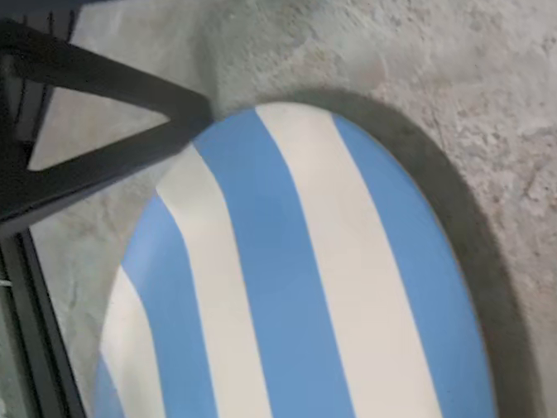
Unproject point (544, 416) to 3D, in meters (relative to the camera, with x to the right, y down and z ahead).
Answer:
(0.055, 0.040, 0.104)

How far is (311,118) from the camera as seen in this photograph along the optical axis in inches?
6.87

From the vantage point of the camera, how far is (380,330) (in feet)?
0.48

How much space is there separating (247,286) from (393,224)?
0.07 m

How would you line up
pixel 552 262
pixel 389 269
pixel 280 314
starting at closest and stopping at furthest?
pixel 552 262, pixel 389 269, pixel 280 314

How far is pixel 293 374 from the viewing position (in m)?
0.17

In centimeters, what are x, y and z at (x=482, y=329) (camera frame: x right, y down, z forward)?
(4.6, 2.5, 12.0)

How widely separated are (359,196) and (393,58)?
0.120 feet

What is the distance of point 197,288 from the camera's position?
0.22 metres

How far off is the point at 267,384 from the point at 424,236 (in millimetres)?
73

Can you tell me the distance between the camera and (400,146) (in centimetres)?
15.2

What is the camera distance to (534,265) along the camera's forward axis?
4.45 inches

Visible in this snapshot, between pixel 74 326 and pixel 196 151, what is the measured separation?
13.8 centimetres

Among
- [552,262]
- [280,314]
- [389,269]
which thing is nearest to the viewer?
[552,262]

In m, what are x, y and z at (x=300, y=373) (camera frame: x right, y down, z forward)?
(0.006, 0.046, 0.168)

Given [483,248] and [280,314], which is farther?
[280,314]

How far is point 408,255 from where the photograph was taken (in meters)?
0.14

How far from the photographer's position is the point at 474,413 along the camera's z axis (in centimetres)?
11.6

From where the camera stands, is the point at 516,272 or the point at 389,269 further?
the point at 389,269

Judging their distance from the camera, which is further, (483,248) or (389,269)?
(389,269)

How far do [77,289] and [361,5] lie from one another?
21.1 cm

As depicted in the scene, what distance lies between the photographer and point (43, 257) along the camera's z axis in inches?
14.37

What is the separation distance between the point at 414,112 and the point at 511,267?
50mm
